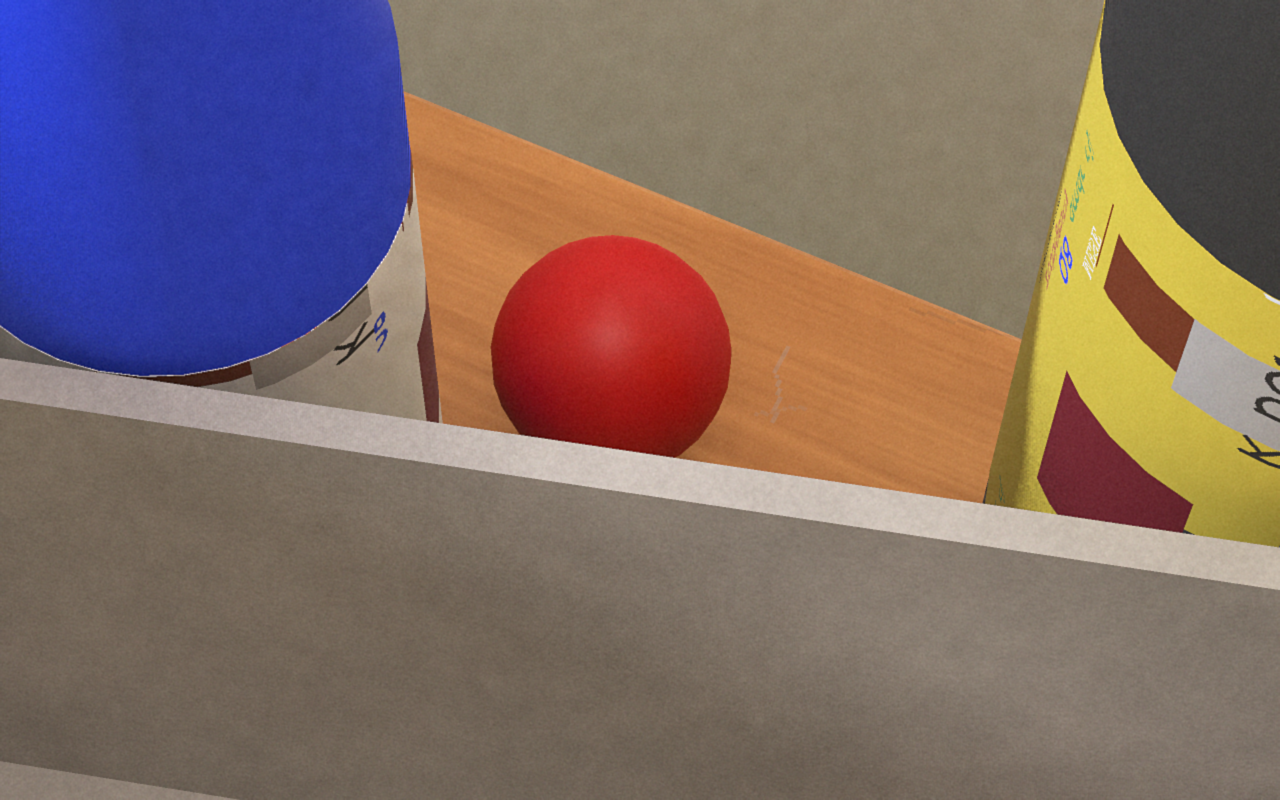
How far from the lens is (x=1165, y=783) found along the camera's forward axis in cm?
34.5

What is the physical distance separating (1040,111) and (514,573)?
54.4cm

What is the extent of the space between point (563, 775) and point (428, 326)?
2.72 inches

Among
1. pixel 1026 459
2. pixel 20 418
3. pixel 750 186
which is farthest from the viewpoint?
pixel 750 186

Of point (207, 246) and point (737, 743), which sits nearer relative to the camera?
point (207, 246)

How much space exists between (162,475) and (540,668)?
0.060m

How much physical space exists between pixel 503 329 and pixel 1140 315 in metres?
0.143

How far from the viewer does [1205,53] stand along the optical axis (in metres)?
0.264

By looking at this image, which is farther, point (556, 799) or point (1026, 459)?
point (556, 799)

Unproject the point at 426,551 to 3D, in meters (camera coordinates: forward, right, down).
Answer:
(0.323, -0.027, 0.019)

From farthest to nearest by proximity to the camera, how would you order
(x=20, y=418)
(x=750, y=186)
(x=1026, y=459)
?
1. (x=750, y=186)
2. (x=1026, y=459)
3. (x=20, y=418)

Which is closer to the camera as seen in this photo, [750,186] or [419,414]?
[419,414]

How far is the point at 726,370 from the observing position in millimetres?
424

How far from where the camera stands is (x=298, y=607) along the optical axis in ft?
1.126

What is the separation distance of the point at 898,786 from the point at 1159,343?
8.7 centimetres

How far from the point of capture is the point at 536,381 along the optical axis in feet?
1.358

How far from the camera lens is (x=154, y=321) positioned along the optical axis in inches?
12.01

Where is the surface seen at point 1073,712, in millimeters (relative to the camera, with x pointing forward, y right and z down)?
(331, 55, 40)

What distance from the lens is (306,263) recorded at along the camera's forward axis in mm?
308

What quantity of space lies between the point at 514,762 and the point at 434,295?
4.39 inches

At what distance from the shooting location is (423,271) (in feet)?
1.155

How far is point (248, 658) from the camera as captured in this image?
36.0cm

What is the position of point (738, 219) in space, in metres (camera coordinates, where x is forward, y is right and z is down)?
(0.964, 0.037, -0.067)
